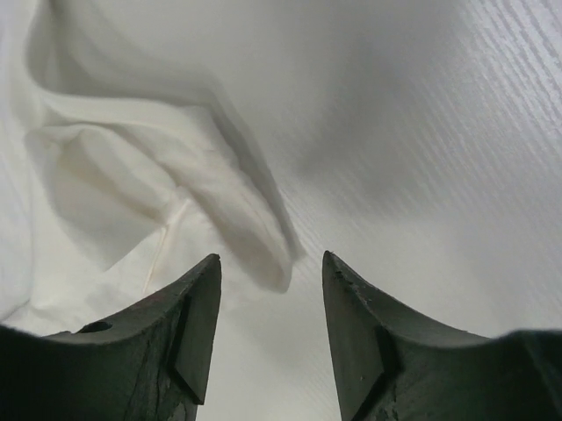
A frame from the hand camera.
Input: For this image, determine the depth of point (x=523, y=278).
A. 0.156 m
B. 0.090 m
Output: A
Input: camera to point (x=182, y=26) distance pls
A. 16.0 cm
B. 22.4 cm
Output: A
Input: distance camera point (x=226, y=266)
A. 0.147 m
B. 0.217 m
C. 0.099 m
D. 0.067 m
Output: B
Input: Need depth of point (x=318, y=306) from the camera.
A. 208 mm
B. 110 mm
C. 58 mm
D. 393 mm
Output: A
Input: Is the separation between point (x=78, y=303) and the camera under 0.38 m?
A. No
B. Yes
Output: B
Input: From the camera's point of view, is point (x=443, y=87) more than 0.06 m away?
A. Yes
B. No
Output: A
